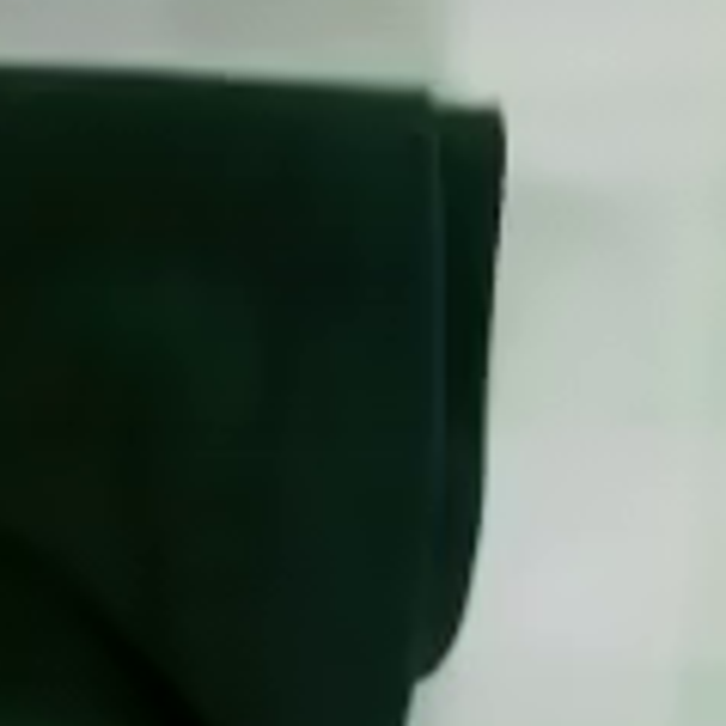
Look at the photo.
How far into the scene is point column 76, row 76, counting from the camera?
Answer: Roughly 21.1 centimetres from the viewpoint.
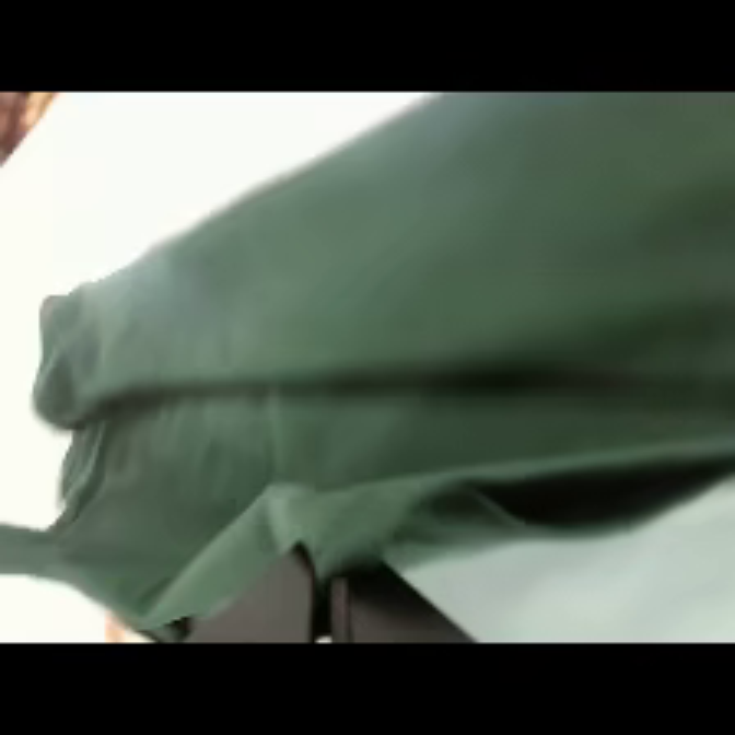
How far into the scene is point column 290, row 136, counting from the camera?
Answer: Roughly 43.3 centimetres from the viewpoint.
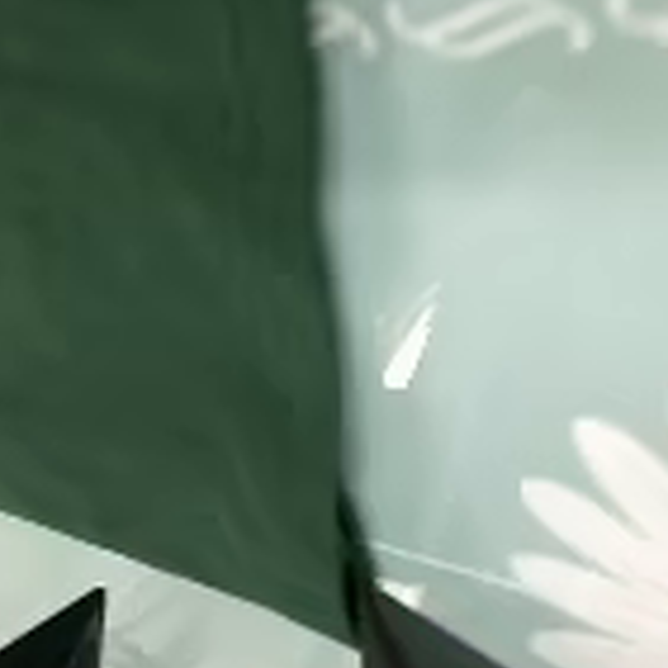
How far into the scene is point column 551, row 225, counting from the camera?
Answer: Roughly 17.2 centimetres from the viewpoint.
